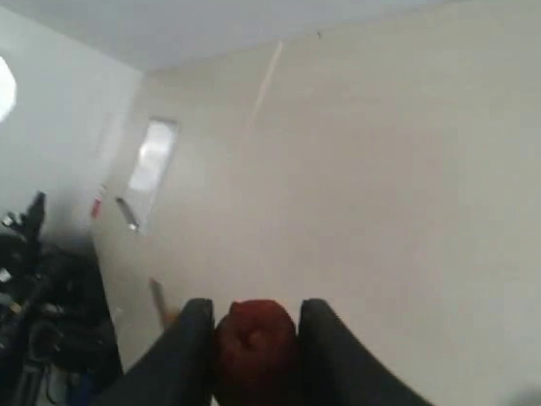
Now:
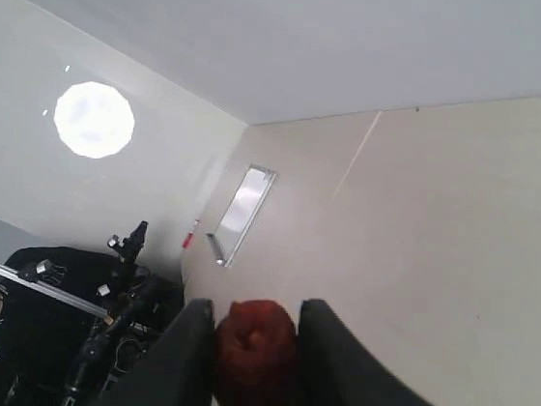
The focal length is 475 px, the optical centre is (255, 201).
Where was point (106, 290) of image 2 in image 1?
[6, 274]
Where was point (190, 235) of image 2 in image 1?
[98, 202]
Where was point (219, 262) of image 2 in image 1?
[133, 228]
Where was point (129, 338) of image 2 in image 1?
[43, 323]
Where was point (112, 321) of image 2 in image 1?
[19, 308]
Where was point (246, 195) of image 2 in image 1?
[152, 151]
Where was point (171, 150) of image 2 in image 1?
[61, 111]
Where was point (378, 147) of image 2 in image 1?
[284, 81]
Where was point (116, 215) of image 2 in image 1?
[8, 190]
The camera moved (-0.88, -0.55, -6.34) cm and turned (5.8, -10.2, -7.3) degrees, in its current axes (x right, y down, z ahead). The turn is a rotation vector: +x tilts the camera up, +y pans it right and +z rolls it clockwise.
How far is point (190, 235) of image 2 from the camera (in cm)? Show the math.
Match in image 1: (98, 202)
Lens distortion: small
With the camera's turn undone = (98, 202) rotated by (-5.8, 10.2, 7.3) degrees = (185, 235)
Parallax in x = 185 − 190 = -5 px, too small to triangulate
Depth ≈ 213.5 cm
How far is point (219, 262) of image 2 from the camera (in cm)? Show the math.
Match in image 1: (133, 228)
Lens distortion: small
With the camera's turn undone = (133, 228) rotated by (-5.8, 10.2, 7.3) degrees = (214, 265)
Parallax in x = 214 − 219 = -5 px, too small to triangulate
Depth ≈ 136.6 cm
